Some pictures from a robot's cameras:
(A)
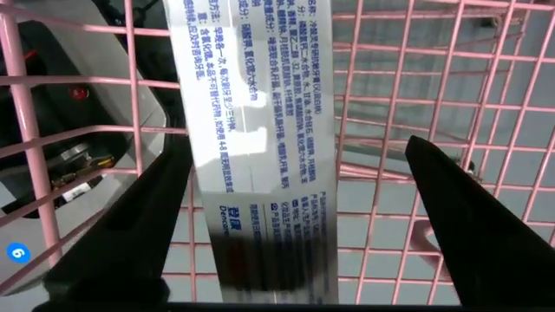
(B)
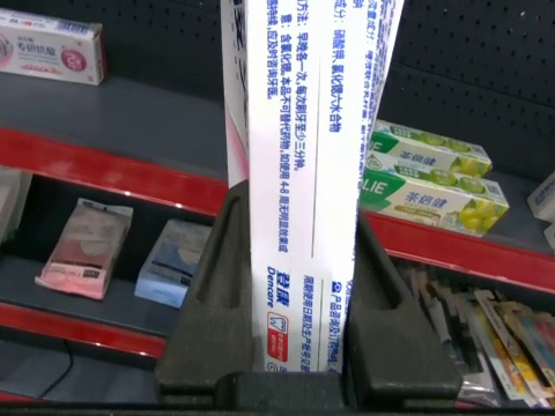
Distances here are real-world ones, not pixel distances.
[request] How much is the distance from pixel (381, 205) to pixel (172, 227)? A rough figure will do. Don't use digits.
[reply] Five hundred nineteen millimetres
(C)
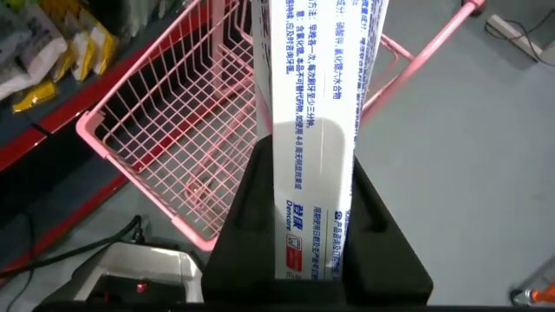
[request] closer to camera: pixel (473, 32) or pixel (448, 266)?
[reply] Pixel (448, 266)
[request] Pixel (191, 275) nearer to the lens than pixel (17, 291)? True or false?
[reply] True
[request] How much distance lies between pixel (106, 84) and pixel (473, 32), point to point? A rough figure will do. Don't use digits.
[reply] One thousand five hundred seventy millimetres
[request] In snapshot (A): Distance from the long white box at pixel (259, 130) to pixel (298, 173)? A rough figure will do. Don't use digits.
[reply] Sixteen millimetres
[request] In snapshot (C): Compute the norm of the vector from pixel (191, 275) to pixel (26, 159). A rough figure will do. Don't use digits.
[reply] Five hundred fifty-four millimetres
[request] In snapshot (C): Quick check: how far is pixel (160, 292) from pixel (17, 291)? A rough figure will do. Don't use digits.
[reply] Six hundred sixty-four millimetres
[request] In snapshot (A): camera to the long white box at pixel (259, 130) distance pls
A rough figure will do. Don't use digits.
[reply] Seventy-six millimetres
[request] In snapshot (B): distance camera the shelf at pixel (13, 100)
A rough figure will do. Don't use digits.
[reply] Three hundred ninety-six millimetres
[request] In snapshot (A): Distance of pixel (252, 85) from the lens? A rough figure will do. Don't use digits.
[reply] Seventy-three millimetres
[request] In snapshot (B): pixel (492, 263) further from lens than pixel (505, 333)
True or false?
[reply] False
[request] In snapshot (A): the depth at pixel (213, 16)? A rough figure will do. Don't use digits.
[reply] Sixty-seven millimetres
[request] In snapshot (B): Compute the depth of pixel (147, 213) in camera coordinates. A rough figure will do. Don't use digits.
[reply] Eight hundred twenty-five millimetres
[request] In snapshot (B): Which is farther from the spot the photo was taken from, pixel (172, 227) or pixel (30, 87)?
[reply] Pixel (172, 227)
